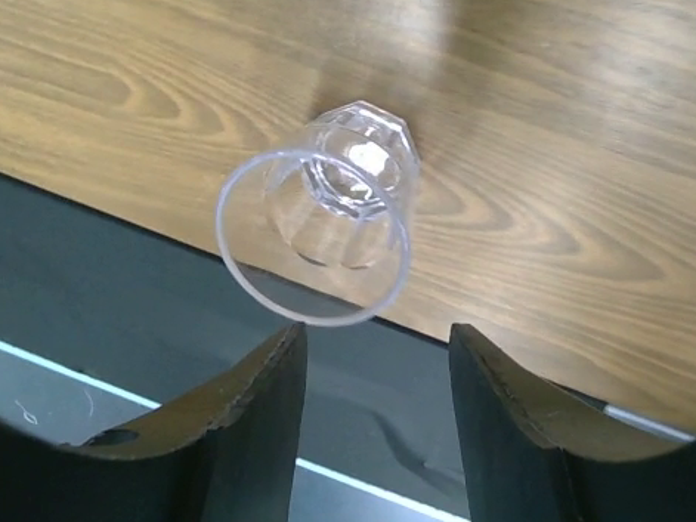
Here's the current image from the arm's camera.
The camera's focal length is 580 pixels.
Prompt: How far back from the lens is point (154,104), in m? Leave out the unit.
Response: 0.264

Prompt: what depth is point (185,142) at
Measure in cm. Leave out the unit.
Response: 27.1

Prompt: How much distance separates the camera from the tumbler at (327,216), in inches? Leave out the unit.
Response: 10.6

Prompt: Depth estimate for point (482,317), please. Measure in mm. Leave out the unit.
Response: 279

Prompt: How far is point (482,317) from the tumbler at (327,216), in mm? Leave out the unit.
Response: 89

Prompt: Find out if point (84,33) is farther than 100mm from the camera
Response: yes

